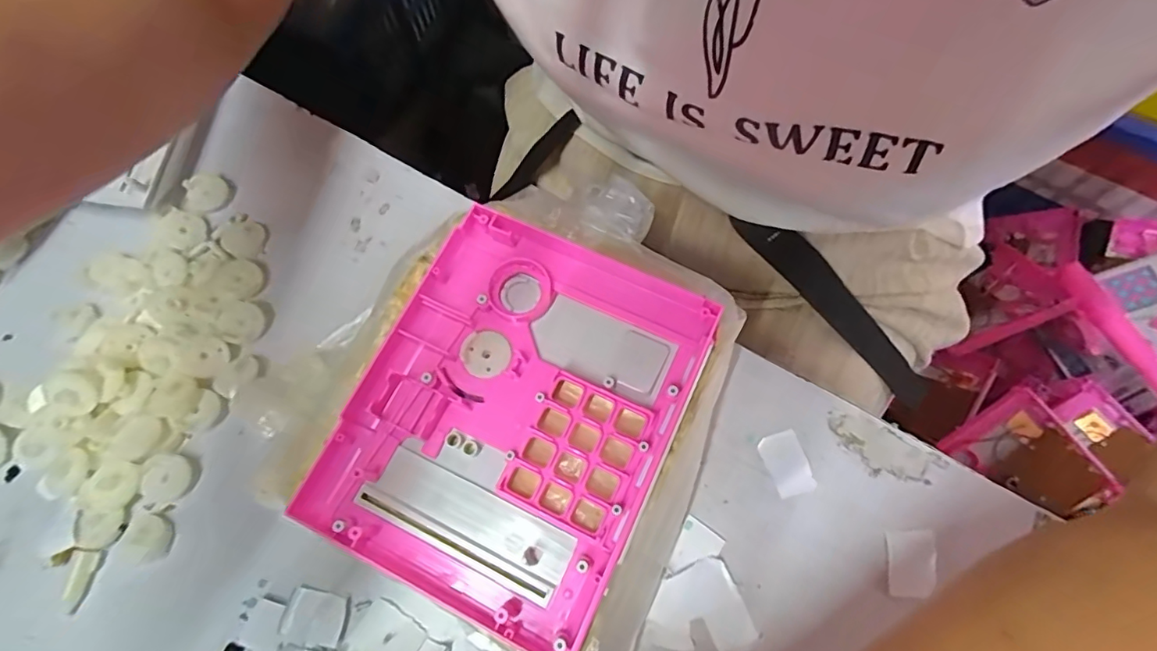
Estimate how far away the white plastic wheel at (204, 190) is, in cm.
32.1
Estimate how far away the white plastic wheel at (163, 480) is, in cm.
26.3
